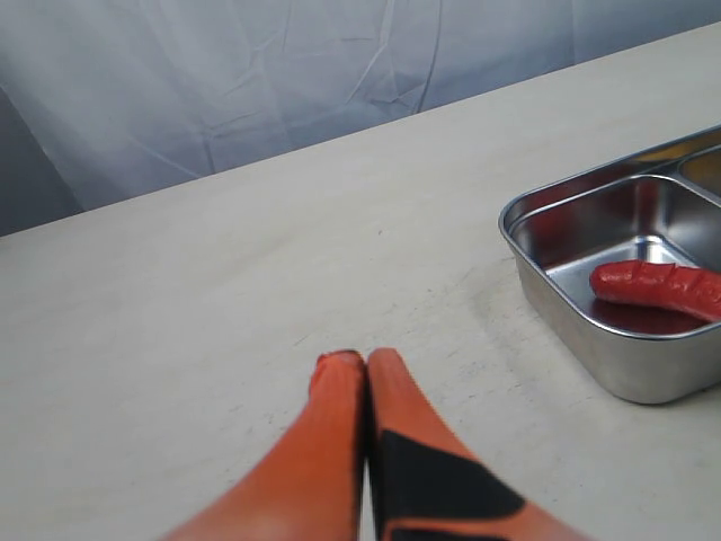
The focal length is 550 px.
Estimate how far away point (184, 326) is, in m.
0.453
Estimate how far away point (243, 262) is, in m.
0.511
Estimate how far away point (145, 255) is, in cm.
56.7
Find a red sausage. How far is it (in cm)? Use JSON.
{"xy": [669, 286], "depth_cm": 33.0}
